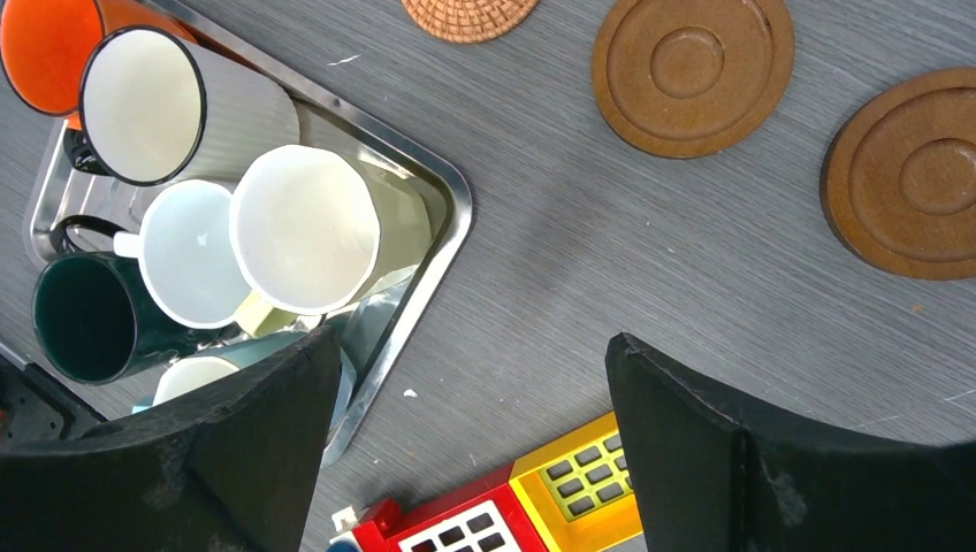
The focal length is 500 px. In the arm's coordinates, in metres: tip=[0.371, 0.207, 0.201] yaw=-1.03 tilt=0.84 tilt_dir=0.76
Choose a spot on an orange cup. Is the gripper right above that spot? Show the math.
Orange cup: at (52, 29)
Spot straight below the gripper: (542, 294)
Gap right in the image ≈ -0.302 m
Gap up in the image ≈ 0.169 m
Image right, in the arm's axes = (cos(yaw), sin(yaw)) = (cos(-1.03), sin(-1.03)) = (0.515, -0.857)
Image up, in the arm's axes = (-sin(yaw), cos(yaw)) = (0.857, 0.515)
Move = gap right × image right + gap up × image up = -0.302 × (0.515, -0.857) + 0.169 × (0.857, 0.515) = (-0.011, 0.346) m
New position = tip + move = (0.371, 0.207) + (-0.011, 0.346) = (0.360, 0.553) m
Distance to move = √((-0.011)² + 0.346²) = 0.346 m
Lined up (within 0.02 m)? 0.346 ≥ 0.02, so no
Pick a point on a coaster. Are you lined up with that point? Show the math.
Coaster: at (693, 56)
Spot straight below the gripper: (542, 294)
Gap right in the image ≈ 0.088 m
Gap up in the image ≈ 0.142 m
Image right, in the arm's axes = (cos(yaw), sin(yaw)) = (cos(-1.03), sin(-1.03)) = (0.515, -0.857)
Image up, in the arm's axes = (-sin(yaw), cos(yaw)) = (0.857, 0.515)
Move = gap right × image right + gap up × image up = 0.088 × (0.515, -0.857) + 0.142 × (0.857, 0.515) = (0.167, -0.002) m
New position = tip + move = (0.371, 0.207) + (0.167, -0.002) = (0.538, 0.205) m
Distance to move = √(0.167² + (-0.002)²) = 0.167 m
Lined up (within 0.02 m)? 0.167 ≥ 0.02, so no
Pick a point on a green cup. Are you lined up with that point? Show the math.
Green cup: at (109, 336)
Spot straight below the gripper: (542, 294)
Gap right in the image ≈ -0.309 m
Gap up in the image ≈ -0.033 m
Image right, in the arm's axes = (cos(yaw), sin(yaw)) = (cos(-1.03), sin(-1.03)) = (0.515, -0.857)
Image up, in the arm's axes = (-sin(yaw), cos(yaw)) = (0.857, 0.515)
Move = gap right × image right + gap up × image up = -0.309 × (0.515, -0.857) + (-0.033) × (0.857, 0.515) = (-0.187, 0.248) m
New position = tip + move = (0.371, 0.207) + (-0.187, 0.248) = (0.184, 0.455) m
Distance to move = √((-0.187)² + 0.248²) = 0.311 m
Lined up (within 0.02 m)? 0.311 ≥ 0.02, so no
